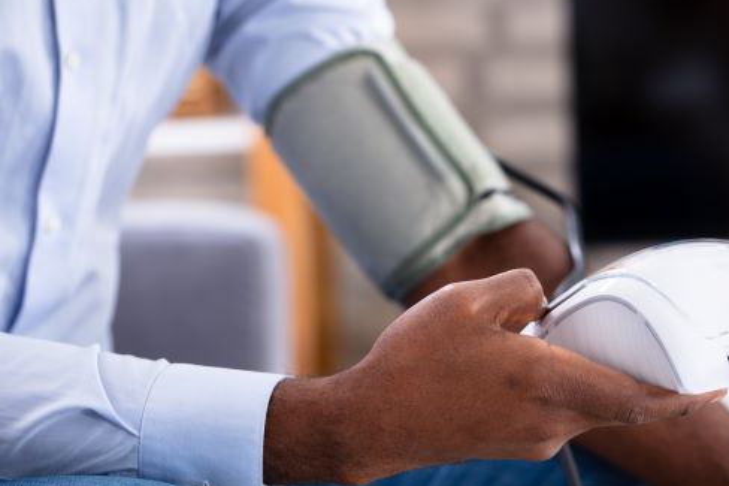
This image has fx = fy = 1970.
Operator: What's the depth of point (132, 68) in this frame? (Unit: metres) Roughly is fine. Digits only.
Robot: 1.4
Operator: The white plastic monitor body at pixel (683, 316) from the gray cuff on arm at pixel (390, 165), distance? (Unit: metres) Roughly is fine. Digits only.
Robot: 0.4
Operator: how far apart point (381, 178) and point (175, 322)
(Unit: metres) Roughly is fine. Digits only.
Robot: 0.6
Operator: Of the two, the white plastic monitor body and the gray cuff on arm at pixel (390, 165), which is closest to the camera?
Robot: white plastic monitor body
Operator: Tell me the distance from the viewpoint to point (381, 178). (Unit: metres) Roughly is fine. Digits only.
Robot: 1.4
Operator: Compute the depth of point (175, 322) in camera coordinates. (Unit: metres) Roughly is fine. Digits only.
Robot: 2.0
